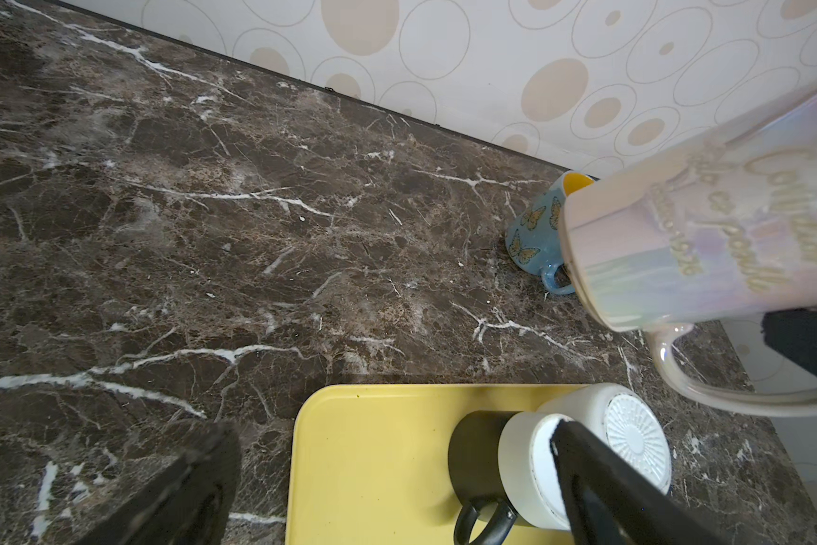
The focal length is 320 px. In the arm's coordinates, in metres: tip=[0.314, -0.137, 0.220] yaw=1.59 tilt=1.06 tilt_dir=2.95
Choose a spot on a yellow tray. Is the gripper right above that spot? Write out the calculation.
Yellow tray: pixel (368, 487)
Where the gripper would land: (305, 463)
Error right in the picture ≈ 0.055 m
Error up in the picture ≈ -0.016 m
Picture right, in the arm's axes = (cos(yaw), sin(yaw)) = (cos(1.59), sin(1.59)) = (-0.019, 1.000)
Picture up, in the arm's axes = (-sin(yaw), cos(yaw)) = (-1.000, -0.019)
Move = error right × picture right + error up × picture up = 0.055 × (-0.019, 1.000) + (-0.016) × (-1.000, -0.019) = (0.015, 0.055) m
New position = tip + move = (0.314, -0.137) + (0.015, 0.055) = (0.329, -0.082) m
Distance to move = √(0.015² + 0.055²) = 0.057 m
Lined up (within 0.02 m)? 0.057 ≥ 0.02, so no
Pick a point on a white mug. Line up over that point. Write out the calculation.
White mug: pixel (717, 231)
Where the gripper would land: (305, 463)
Error right in the picture ≈ 0.130 m
Error up in the picture ≈ 0.075 m
Picture right, in the arm's axes = (cos(yaw), sin(yaw)) = (cos(1.59), sin(1.59)) = (-0.019, 1.000)
Picture up, in the arm's axes = (-sin(yaw), cos(yaw)) = (-1.000, -0.019)
Move = error right × picture right + error up × picture up = 0.130 × (-0.019, 1.000) + 0.075 × (-1.000, -0.019) = (-0.077, 0.129) m
New position = tip + move = (0.314, -0.137) + (-0.077, 0.129) = (0.237, -0.008) m
Distance to move = √((-0.077)² + 0.129²) = 0.150 m
Lined up before moving (within 0.02 m)? 0.150 ≥ 0.02, so no
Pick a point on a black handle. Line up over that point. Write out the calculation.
Black handle: pixel (465, 518)
Where the gripper would land: (305, 463)
Error right in the picture ≈ 0.132 m
Error up in the picture ≈ -0.038 m
Picture right, in the arm's axes = (cos(yaw), sin(yaw)) = (cos(1.59), sin(1.59)) = (-0.019, 1.000)
Picture up, in the arm's axes = (-sin(yaw), cos(yaw)) = (-1.000, -0.019)
Move = error right × picture right + error up × picture up = 0.132 × (-0.019, 1.000) + (-0.038) × (-1.000, -0.019) = (0.035, 0.133) m
New position = tip + move = (0.314, -0.137) + (0.035, 0.133) = (0.349, -0.004) m
Distance to move = √(0.035² + 0.133²) = 0.138 m
Lined up before moving (within 0.02 m)? 0.138 ≥ 0.02, so no
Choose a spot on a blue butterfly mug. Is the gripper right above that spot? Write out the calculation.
Blue butterfly mug: pixel (531, 239)
Where the gripper would land: (305, 463)
Error right in the picture ≈ 0.249 m
Error up in the picture ≈ 0.234 m
Picture right, in the arm's axes = (cos(yaw), sin(yaw)) = (cos(1.59), sin(1.59)) = (-0.019, 1.000)
Picture up, in the arm's axes = (-sin(yaw), cos(yaw)) = (-1.000, -0.019)
Move = error right × picture right + error up × picture up = 0.249 × (-0.019, 1.000) + 0.234 × (-1.000, -0.019) = (-0.239, 0.245) m
New position = tip + move = (0.314, -0.137) + (-0.239, 0.245) = (0.075, 0.108) m
Distance to move = √((-0.239)² + 0.245²) = 0.342 m
Lined up (within 0.02 m)? 0.342 ≥ 0.02, so no
